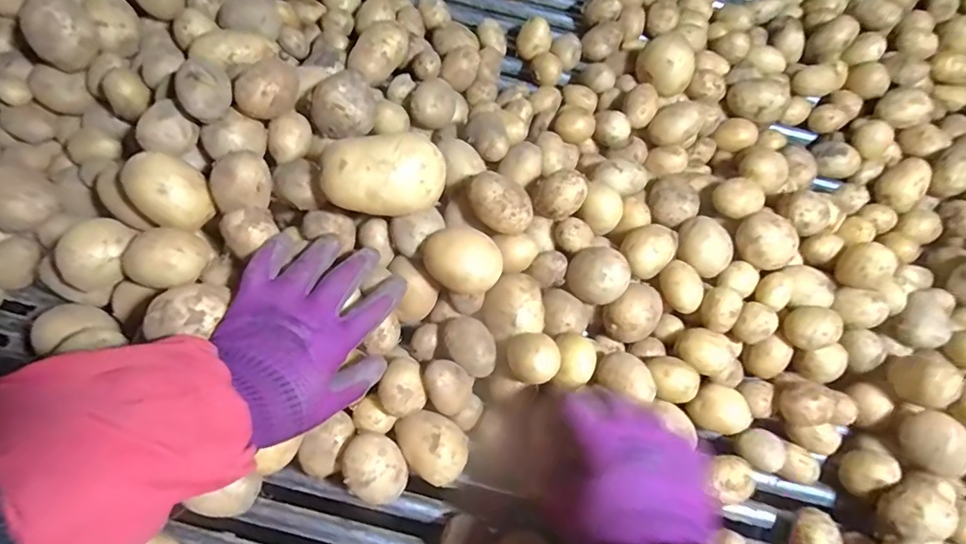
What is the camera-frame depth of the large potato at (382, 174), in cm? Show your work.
Opposite edges: (319, 174), (446, 174)
Actual size across the view ≈ 10.3 cm
Size in the image = 446 - 319 = 127 px
Focal length ≈ 510 px
Depth = focal length · actual size / size in the image = 510 · 10.3 / 127 = 41.4 cm
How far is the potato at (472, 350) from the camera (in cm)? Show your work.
Opposite edges: (472, 317), (472, 376)
Actual size across the view ≈ 4.9 cm
Size in the image = 376 - 317 = 59 px
Depth = focal length · actual size / size in the image = 510 · 4.9 / 59 = 42.4 cm
